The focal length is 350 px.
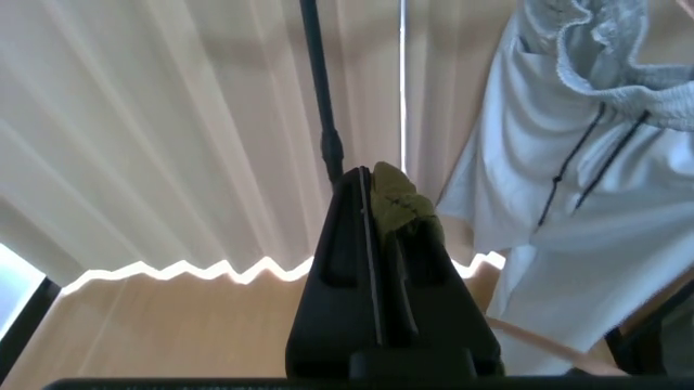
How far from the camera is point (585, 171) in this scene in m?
0.39

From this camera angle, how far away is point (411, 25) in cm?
56.0

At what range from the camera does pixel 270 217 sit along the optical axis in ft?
3.14

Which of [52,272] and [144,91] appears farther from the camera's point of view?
[52,272]

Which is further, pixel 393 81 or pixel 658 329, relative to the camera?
pixel 658 329

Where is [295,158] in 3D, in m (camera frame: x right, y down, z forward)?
(-0.109, -0.077, 0.792)

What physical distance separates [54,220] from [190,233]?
0.41m

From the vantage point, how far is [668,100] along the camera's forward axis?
0.25 m

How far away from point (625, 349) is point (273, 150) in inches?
41.51

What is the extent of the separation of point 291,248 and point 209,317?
37.8 centimetres

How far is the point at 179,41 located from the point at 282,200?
43.2 cm

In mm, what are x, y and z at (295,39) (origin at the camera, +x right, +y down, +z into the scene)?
(-83, -261, 598)

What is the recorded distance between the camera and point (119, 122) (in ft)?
2.42

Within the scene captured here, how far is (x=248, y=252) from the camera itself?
1099mm

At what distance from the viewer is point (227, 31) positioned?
0.59 m

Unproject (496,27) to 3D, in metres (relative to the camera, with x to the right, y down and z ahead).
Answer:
(0.242, -0.264, 0.558)

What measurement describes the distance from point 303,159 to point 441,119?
12.15 inches

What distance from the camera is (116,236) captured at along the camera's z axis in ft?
3.51

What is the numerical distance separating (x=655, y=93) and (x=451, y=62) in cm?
39.2

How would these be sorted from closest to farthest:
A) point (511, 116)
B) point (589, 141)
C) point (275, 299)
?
point (589, 141) < point (511, 116) < point (275, 299)

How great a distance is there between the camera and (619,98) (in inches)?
11.04

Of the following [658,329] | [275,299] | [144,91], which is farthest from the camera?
[275,299]
